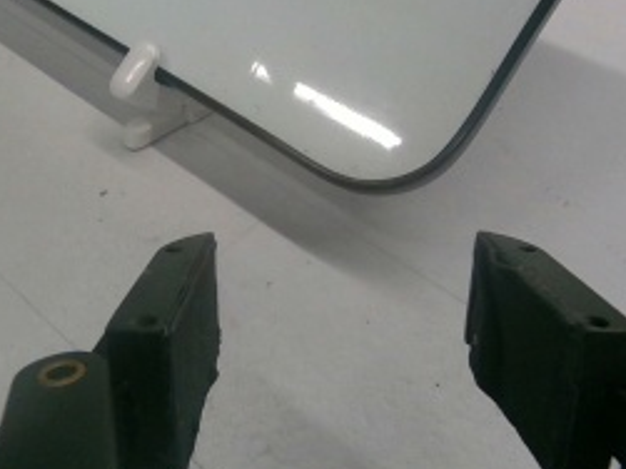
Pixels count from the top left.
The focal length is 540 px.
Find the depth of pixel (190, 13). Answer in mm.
Estimated at 193 millimetres.
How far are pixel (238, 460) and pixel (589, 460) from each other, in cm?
About 9.1 centimetres, straight-line.
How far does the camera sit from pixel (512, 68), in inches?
Maybe 6.2 inches.
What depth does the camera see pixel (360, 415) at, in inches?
6.0 inches.
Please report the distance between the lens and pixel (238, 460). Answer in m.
It's roughly 0.139 metres from the lens.
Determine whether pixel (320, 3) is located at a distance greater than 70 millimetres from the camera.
yes
